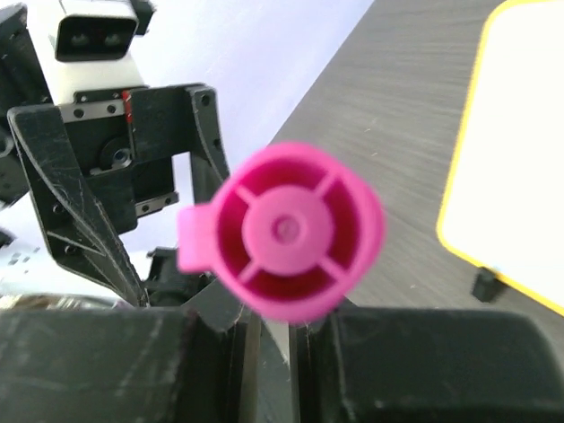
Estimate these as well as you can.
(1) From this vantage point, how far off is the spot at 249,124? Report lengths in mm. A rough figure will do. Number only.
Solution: 773
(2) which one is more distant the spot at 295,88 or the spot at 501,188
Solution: spot at 295,88
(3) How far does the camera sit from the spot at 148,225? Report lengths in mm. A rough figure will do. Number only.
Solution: 791
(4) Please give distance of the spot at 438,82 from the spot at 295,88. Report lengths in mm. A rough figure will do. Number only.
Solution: 367
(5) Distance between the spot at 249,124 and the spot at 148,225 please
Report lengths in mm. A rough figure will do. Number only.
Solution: 322
